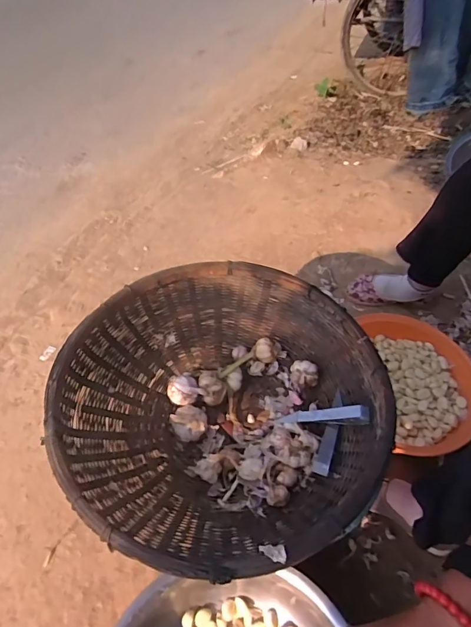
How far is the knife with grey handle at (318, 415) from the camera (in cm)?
59.7
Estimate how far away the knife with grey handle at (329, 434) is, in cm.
58.3
